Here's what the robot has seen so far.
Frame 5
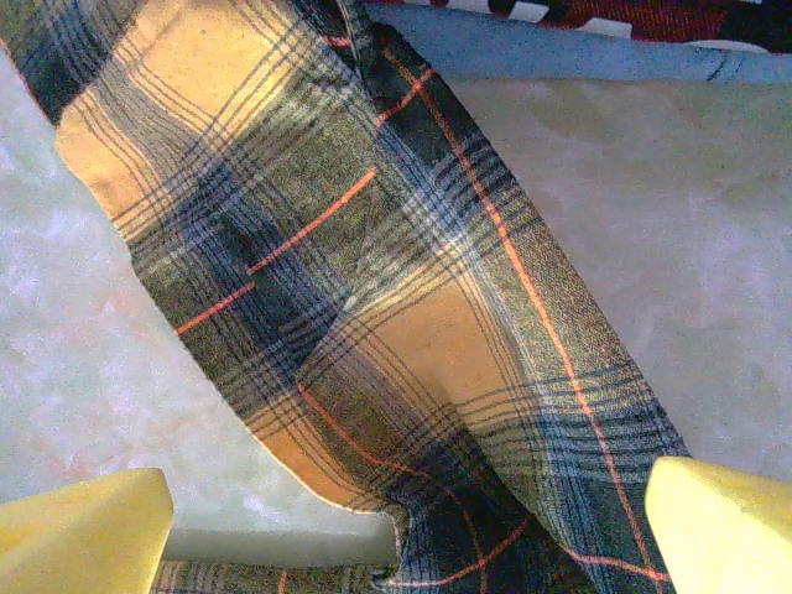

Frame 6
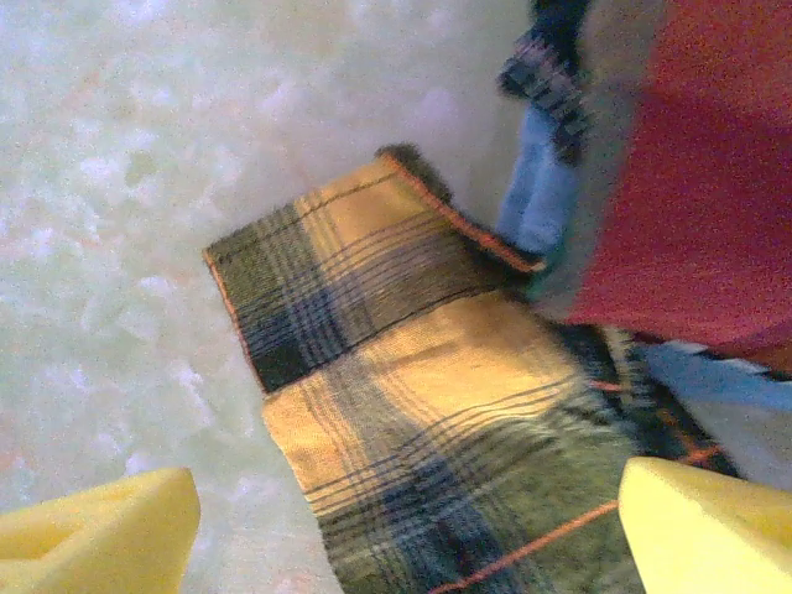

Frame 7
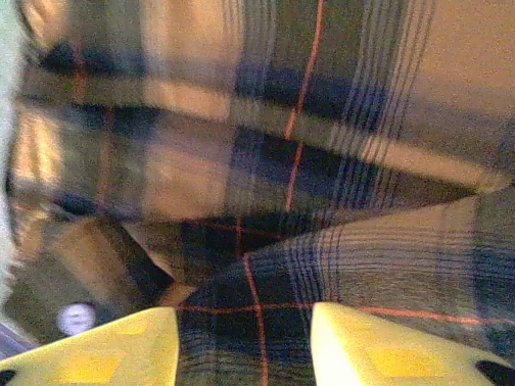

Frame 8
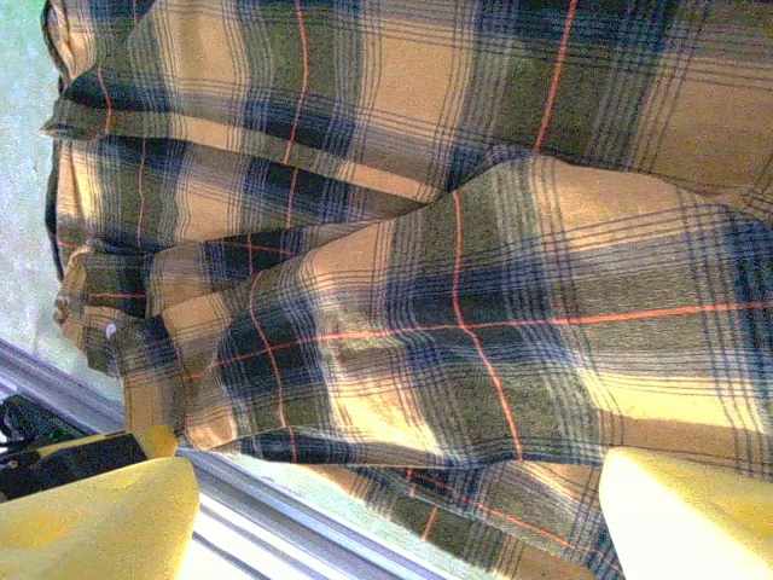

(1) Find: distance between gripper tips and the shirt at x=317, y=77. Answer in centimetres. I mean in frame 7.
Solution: 12.6
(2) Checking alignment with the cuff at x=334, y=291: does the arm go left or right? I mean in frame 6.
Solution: left
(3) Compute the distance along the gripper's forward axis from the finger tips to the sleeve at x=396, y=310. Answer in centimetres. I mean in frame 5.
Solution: 7.0
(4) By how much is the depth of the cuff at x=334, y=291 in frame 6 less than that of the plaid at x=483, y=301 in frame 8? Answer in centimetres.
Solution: 3.9
